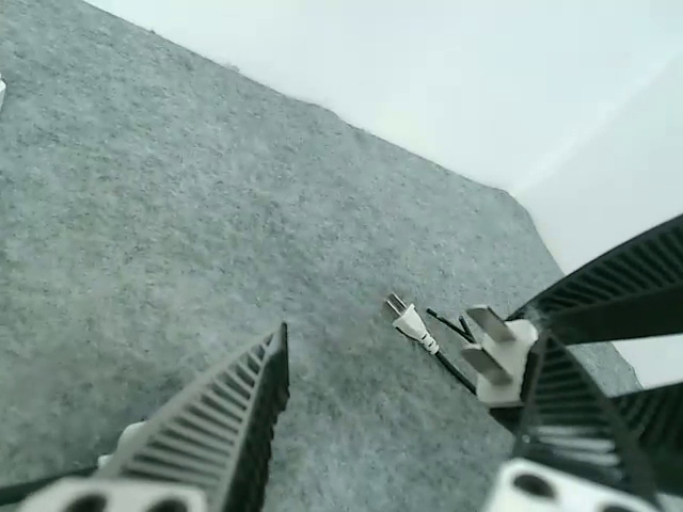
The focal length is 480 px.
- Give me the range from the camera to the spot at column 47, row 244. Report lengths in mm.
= 180
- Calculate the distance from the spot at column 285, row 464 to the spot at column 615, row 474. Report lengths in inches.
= 5.6
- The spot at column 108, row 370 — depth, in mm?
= 174
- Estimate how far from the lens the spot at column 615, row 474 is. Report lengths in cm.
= 8.2
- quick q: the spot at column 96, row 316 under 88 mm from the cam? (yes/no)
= No.
